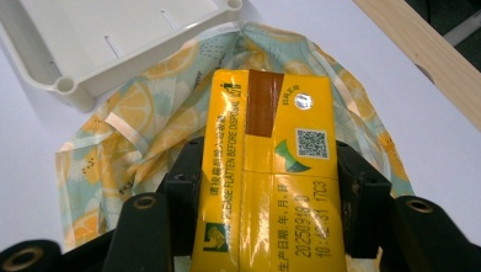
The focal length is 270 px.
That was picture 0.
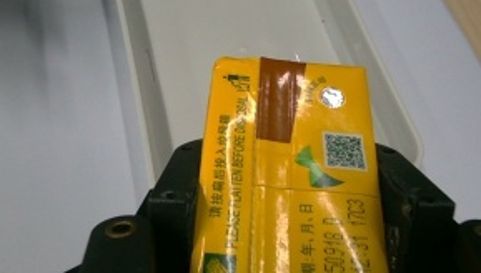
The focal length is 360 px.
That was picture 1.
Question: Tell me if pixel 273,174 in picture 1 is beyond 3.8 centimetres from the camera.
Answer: yes

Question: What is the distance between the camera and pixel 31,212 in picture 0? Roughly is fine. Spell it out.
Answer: twenty centimetres

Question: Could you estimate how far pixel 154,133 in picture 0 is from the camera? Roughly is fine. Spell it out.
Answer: eighteen centimetres

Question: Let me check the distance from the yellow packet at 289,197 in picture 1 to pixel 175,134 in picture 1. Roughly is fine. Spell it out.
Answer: twenty-three centimetres

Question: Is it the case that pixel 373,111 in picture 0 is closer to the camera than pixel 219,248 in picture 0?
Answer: no

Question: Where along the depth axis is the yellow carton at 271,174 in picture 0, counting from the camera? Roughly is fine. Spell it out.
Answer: eight centimetres

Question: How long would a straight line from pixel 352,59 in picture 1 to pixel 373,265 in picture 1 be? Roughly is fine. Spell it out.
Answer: twenty-eight centimetres

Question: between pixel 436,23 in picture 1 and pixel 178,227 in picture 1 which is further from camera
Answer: pixel 436,23 in picture 1

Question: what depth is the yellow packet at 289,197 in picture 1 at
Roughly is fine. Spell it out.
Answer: eight centimetres

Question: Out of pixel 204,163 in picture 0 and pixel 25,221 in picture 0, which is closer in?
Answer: pixel 204,163 in picture 0

